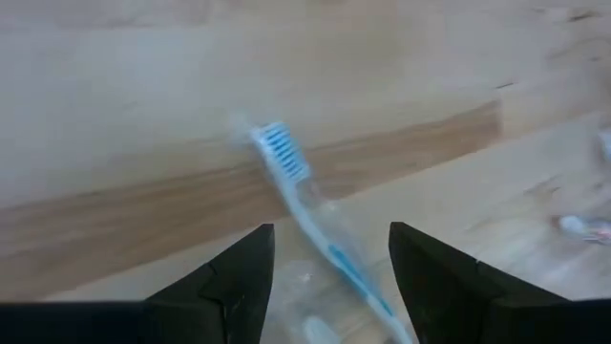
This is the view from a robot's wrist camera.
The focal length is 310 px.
To grasp the toothbrush at x=279, y=149, the jaws have to slide left.
Ignoring sideways offset, the toothbrush at x=279, y=149 is ahead of the fingertips along the gripper's axis by 3.1cm.
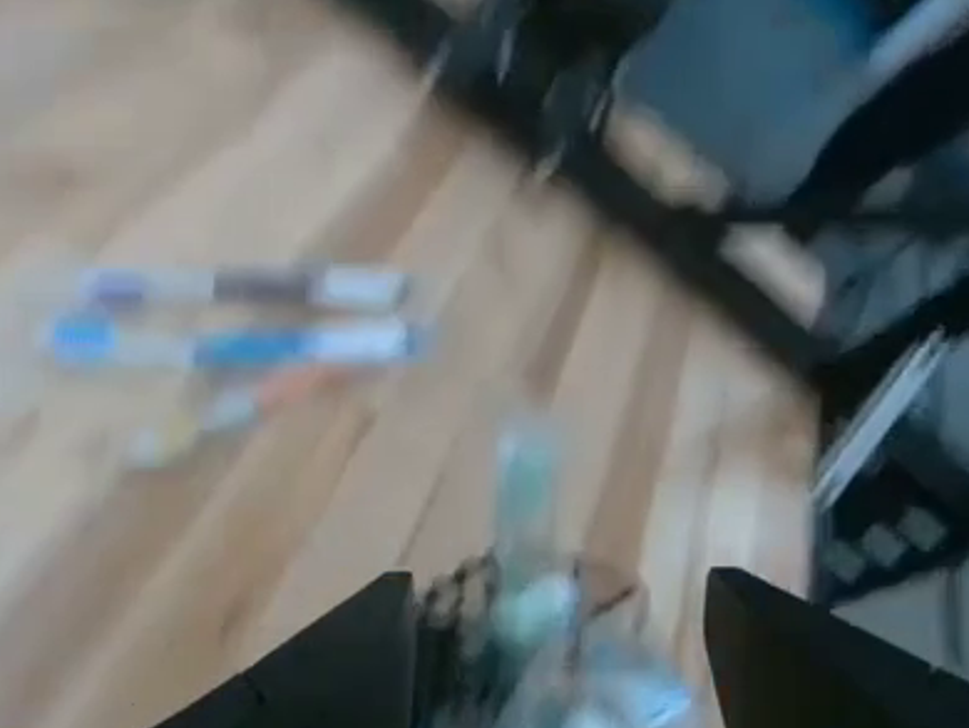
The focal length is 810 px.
To grasp the toothbrush at x=356, y=289, the jaws have to slide left.
Ignoring sideways offset, the toothbrush at x=356, y=289 is ahead of the fingertips along the gripper's axis by 34.5cm.
